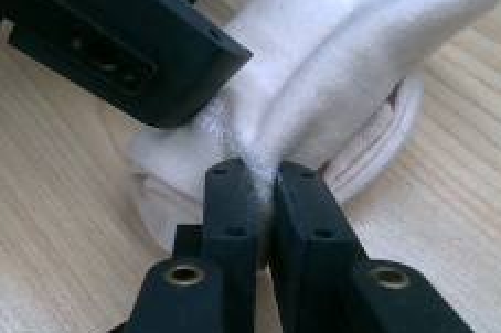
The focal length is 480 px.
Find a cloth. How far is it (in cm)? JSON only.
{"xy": [363, 3], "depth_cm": 9.6}
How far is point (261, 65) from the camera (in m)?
0.099
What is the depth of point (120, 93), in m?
0.083
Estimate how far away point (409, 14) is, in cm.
8.6
